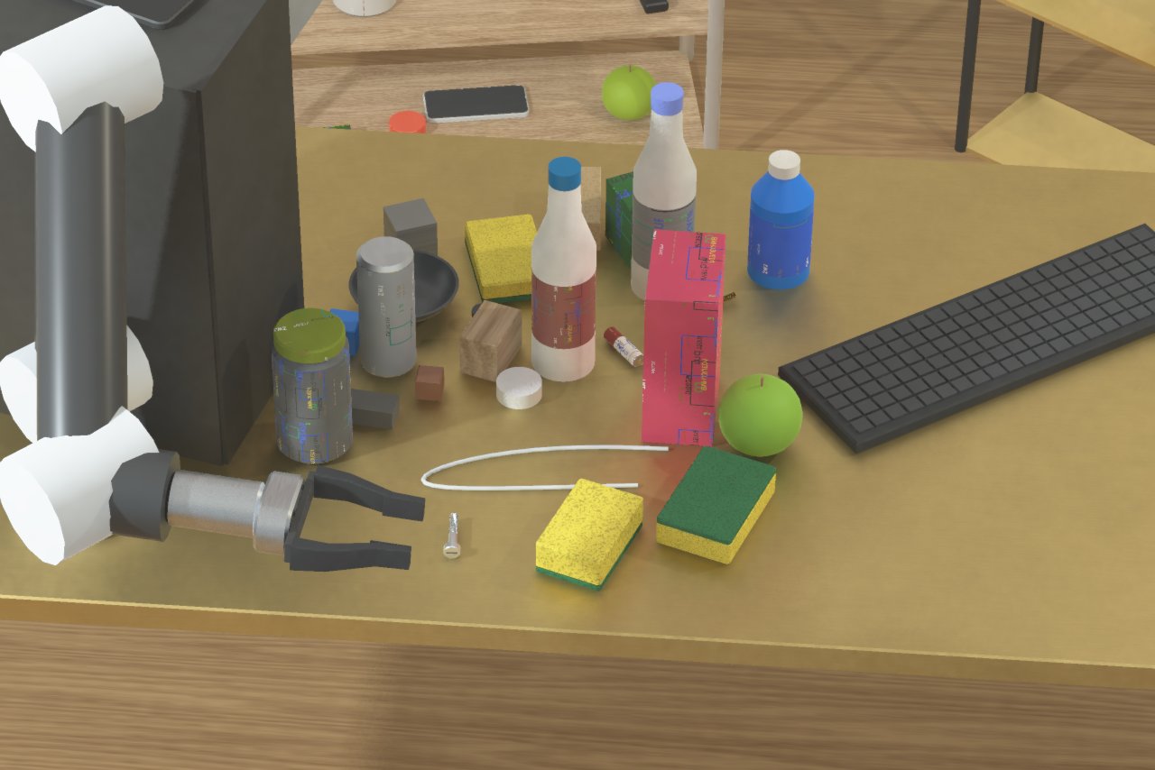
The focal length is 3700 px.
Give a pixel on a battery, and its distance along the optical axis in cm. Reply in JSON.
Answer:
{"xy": [623, 346], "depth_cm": 350.3}

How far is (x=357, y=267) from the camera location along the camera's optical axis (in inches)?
134.48

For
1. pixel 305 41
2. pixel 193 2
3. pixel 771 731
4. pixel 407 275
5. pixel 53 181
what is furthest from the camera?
pixel 305 41

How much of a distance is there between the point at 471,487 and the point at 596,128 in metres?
1.74

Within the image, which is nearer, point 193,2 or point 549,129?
point 193,2

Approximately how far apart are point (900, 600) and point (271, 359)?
0.63 m

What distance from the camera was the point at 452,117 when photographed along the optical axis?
16.563ft

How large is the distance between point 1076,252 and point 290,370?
81.1cm

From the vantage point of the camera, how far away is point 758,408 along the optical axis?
3.36m

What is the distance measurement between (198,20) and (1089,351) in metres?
0.91

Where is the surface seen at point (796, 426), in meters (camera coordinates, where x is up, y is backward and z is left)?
(-0.037, -3.375, -0.200)

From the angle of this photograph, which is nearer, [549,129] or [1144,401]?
[1144,401]

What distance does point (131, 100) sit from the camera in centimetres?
298.9

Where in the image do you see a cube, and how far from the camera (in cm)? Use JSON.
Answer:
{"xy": [411, 224], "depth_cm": 359.6}

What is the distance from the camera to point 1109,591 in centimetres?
327.1

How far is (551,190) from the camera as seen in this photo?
11.034ft

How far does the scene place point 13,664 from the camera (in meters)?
4.27

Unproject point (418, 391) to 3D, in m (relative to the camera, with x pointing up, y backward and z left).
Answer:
(-0.006, -3.454, 0.149)

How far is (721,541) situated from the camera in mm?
3276
